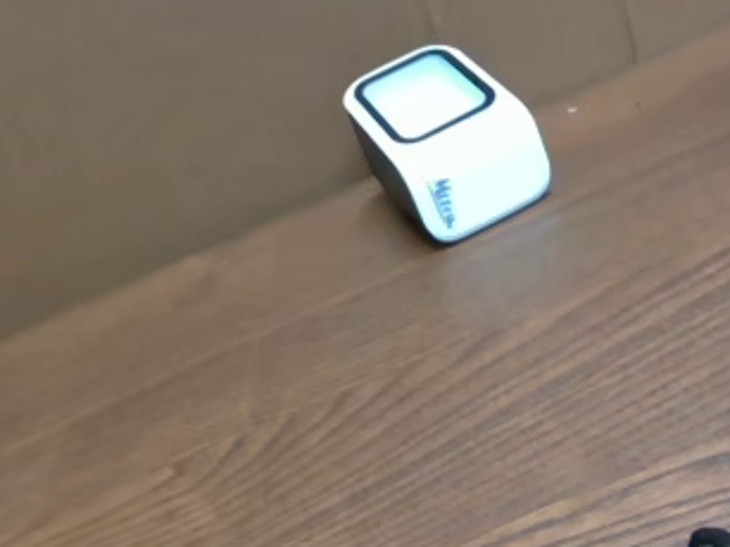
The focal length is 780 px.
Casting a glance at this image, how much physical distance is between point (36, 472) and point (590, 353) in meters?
0.318

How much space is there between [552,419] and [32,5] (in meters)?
0.452

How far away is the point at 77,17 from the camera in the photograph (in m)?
0.544

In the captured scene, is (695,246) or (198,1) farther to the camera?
(198,1)

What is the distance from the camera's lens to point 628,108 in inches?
22.16

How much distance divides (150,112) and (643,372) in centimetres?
40.9

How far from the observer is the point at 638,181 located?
18.74 inches

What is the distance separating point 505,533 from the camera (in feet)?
0.975

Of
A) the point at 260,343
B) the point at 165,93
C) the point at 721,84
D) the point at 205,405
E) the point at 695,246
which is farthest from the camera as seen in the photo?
the point at 165,93

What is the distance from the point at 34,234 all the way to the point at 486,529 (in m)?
0.464

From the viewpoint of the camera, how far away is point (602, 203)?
18.48 inches

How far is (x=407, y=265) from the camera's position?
1.609 ft

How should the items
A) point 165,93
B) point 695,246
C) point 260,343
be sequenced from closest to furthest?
point 695,246
point 260,343
point 165,93

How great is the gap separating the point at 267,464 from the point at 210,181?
304 mm

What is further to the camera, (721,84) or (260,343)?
(721,84)

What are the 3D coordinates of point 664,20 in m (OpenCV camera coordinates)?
(0.233, -0.198, 0.623)

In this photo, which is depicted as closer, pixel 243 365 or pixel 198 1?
pixel 243 365

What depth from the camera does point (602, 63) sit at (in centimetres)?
63.0

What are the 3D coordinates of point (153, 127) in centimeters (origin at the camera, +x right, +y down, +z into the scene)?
(-16.5, -11.3, 59.0)

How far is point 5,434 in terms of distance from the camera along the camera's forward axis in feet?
1.605

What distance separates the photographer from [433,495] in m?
0.325

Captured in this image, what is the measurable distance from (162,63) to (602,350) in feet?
1.259

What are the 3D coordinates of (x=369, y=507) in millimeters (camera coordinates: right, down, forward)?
(2, 101, 331)
